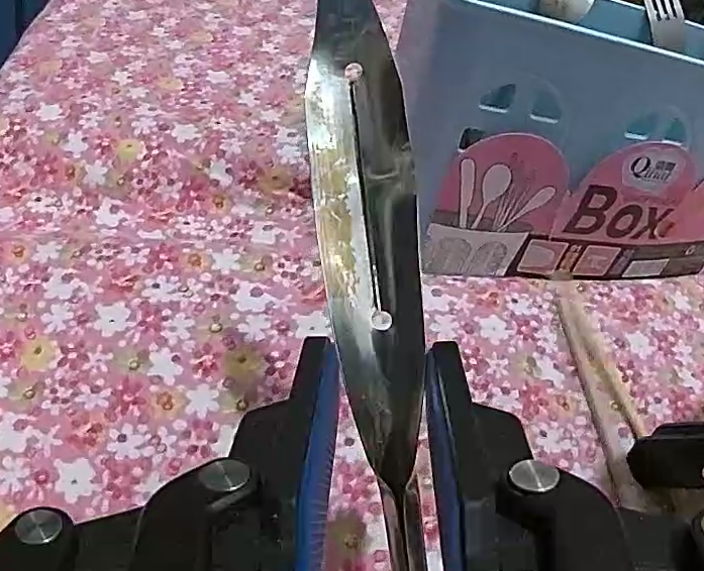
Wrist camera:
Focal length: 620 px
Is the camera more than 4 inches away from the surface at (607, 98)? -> Yes
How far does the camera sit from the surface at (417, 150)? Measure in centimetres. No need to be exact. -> The depth is 22 centimetres.
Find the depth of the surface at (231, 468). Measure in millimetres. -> I'd estimate 81 millimetres.
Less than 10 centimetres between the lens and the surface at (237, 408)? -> No
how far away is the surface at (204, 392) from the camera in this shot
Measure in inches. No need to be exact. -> I'd estimate 8 inches.
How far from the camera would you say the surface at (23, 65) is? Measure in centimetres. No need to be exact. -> 28 centimetres from the camera.
